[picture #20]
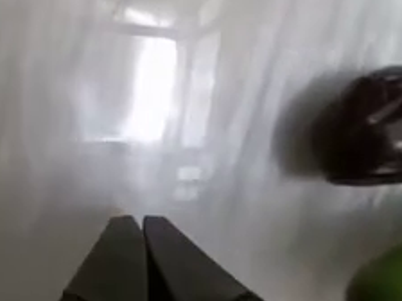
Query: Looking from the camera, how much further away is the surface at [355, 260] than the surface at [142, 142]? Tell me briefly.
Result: Roughly 2.1 cm.
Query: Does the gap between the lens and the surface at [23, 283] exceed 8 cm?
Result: Yes
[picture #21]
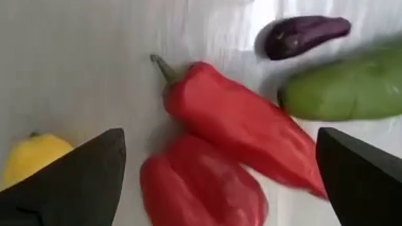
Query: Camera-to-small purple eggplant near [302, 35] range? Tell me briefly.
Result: The small purple eggplant near [302, 35] sits about 20.7 cm away.
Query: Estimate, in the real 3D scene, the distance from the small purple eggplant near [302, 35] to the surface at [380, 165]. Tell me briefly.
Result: Around 14.1 cm, point to point.
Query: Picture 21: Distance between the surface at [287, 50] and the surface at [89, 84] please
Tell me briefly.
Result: roughly 12.9 cm
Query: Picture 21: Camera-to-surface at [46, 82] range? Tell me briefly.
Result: It's 22.1 cm away.
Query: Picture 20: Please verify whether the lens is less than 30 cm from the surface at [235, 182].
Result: Yes
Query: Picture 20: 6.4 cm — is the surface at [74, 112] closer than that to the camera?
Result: No
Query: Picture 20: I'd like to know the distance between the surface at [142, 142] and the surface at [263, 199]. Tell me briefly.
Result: Straight line: 3.1 cm.
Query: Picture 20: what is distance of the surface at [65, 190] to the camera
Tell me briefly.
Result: Estimated at 12.3 cm.
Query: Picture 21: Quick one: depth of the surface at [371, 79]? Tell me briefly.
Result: That's 20.3 cm.
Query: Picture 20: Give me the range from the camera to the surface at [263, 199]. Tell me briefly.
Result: Roughly 13.9 cm from the viewpoint.
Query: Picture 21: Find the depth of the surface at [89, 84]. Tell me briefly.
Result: It's about 22.3 cm away.
